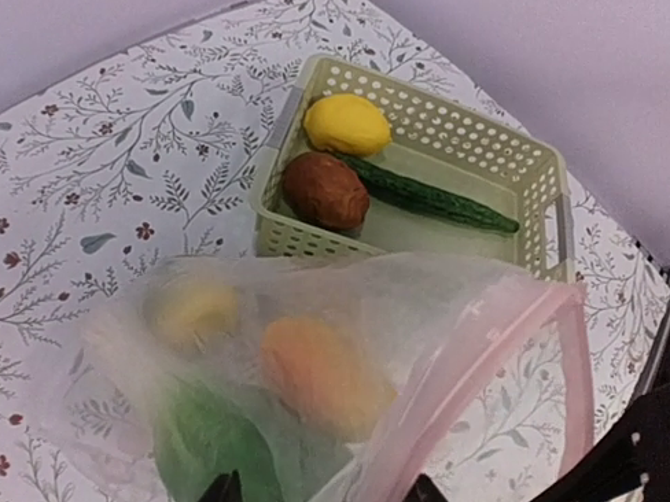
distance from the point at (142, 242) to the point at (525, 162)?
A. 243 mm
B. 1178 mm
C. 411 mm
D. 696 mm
C
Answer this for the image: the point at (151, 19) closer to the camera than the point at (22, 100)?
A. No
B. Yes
A
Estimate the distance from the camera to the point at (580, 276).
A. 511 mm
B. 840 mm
A
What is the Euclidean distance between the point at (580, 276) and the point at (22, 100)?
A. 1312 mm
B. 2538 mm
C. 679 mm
C
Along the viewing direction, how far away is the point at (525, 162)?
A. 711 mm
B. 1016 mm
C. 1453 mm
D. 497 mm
D
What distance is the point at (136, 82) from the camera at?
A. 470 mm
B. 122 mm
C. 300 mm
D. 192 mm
A
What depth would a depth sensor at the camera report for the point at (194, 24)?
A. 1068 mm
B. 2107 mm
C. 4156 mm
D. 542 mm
D
